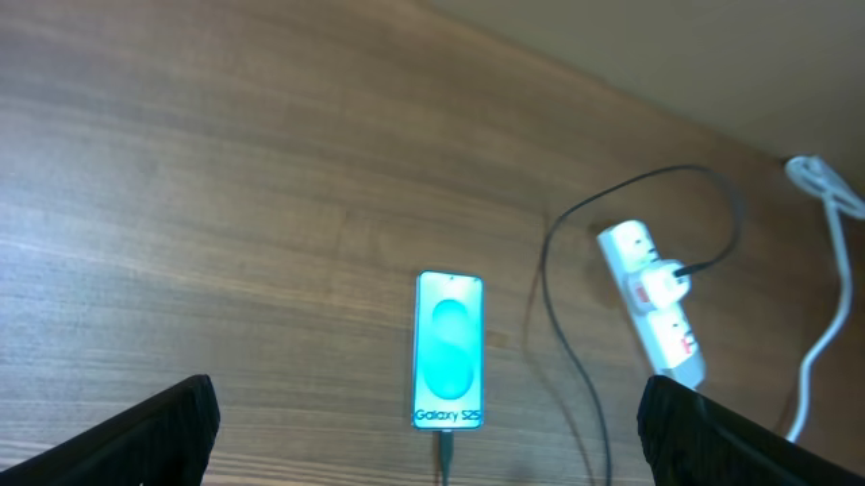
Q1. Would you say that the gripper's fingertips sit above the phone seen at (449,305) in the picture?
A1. No.

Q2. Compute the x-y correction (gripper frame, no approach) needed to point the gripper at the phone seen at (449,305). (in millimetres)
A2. Right 16mm; down 173mm.

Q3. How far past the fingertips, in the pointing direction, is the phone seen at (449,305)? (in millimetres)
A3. Around 292mm.

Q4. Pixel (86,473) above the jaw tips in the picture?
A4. No.

